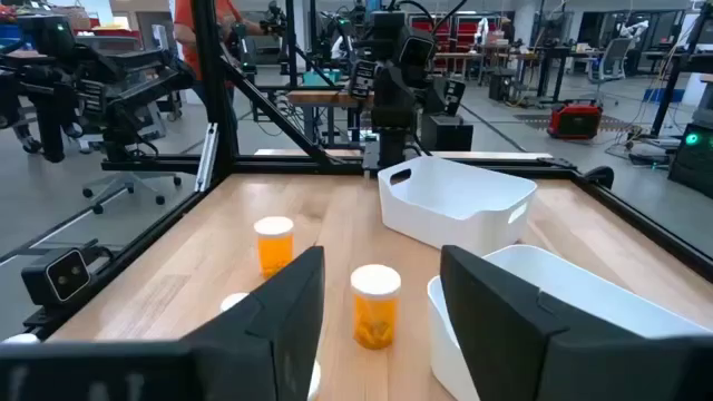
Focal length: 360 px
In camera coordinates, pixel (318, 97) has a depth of 199.6 centimeters.
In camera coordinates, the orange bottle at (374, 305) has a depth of 31.5 centimeters.
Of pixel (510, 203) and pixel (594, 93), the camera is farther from pixel (594, 93).
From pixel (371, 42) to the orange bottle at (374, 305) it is 44.2 centimeters.
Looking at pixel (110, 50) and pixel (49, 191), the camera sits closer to pixel (110, 50).
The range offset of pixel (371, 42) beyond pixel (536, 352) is 52.5 centimeters.
